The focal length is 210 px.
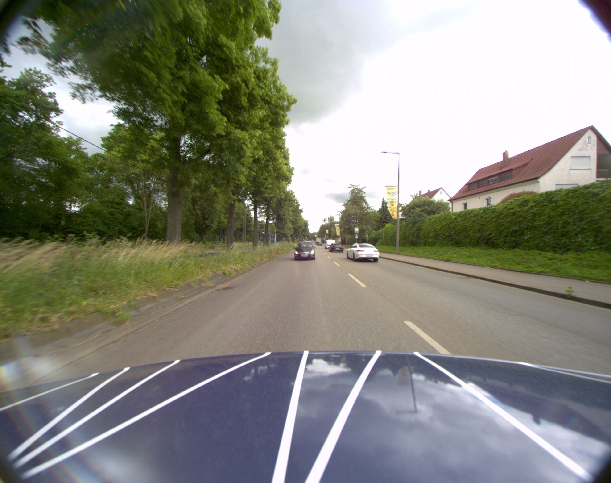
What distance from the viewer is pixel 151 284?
5.69m

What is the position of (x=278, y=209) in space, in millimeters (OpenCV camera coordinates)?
(-3523, -4347, 27333)

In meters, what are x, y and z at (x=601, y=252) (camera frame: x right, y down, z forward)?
(11.68, 0.34, 8.48)

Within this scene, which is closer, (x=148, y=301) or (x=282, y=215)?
(x=148, y=301)

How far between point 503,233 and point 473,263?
110 inches

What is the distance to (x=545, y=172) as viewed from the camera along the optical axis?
20773 mm

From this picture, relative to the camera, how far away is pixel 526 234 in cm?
1159

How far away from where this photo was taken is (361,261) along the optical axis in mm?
14762

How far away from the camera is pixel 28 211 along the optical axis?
52.4 ft

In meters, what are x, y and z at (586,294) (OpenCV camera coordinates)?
(7.96, 1.44, 6.11)

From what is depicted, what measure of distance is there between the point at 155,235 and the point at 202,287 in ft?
93.2

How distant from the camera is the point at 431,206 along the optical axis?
22465 millimetres

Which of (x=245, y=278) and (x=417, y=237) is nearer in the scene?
(x=245, y=278)

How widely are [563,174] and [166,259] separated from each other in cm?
3341

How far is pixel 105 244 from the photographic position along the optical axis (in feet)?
70.6

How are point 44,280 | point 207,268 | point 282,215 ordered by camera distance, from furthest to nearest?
point 282,215
point 207,268
point 44,280

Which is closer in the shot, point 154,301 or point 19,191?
point 154,301

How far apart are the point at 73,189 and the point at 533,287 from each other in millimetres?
31611

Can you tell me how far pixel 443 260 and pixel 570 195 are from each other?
265 inches

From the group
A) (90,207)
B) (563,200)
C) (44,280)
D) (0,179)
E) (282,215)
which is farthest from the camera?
(282,215)

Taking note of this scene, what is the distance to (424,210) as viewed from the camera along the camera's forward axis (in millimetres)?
23192

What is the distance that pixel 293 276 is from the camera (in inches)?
405

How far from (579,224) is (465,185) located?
94.7ft
